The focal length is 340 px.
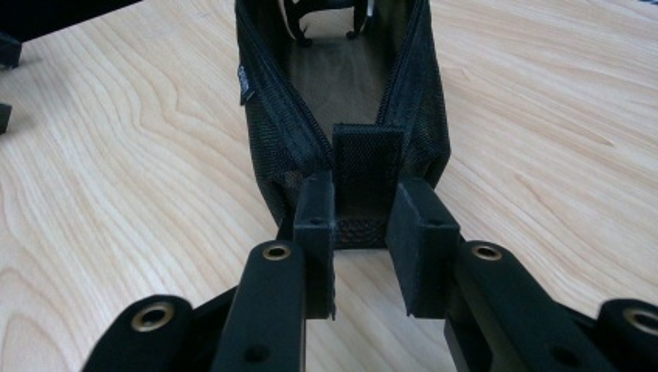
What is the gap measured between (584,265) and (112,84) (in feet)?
1.049

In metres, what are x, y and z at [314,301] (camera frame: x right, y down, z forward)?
(-0.003, 0.027, 0.078)

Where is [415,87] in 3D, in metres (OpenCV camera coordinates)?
(0.029, -0.033, 0.112)

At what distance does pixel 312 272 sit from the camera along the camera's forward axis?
0.076 metres

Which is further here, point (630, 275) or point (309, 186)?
point (630, 275)

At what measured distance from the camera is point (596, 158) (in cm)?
18.3

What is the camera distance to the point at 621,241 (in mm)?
153

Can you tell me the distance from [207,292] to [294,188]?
0.077m

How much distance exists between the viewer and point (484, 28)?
0.274 m

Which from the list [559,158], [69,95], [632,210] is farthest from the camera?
[69,95]

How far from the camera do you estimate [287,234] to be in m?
0.089

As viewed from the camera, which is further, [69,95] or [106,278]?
[69,95]

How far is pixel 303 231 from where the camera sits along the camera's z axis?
2.92 inches

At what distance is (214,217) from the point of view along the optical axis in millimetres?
174

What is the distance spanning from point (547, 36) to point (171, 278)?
0.311 metres

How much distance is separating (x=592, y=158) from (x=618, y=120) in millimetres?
42

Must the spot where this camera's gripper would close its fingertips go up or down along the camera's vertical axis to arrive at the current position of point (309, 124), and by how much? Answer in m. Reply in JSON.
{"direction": "up", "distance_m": 0.024}

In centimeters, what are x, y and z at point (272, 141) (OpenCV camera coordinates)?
(-1.8, -1.4, 10.6)

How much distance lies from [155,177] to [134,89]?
0.100 m

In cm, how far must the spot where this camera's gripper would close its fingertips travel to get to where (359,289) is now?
5.2

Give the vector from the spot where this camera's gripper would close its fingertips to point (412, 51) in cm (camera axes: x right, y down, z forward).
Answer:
(2.1, -5.4, 0.8)

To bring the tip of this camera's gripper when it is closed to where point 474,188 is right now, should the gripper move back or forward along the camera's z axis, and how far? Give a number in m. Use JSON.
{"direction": "forward", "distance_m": 0.063}

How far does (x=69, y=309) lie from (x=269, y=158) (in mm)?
122

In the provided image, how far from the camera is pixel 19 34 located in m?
0.332

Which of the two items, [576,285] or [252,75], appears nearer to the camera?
[252,75]

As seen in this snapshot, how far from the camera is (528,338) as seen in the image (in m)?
0.050

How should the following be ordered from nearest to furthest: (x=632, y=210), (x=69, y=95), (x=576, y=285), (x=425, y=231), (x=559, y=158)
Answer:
(x=425, y=231) < (x=576, y=285) < (x=632, y=210) < (x=559, y=158) < (x=69, y=95)
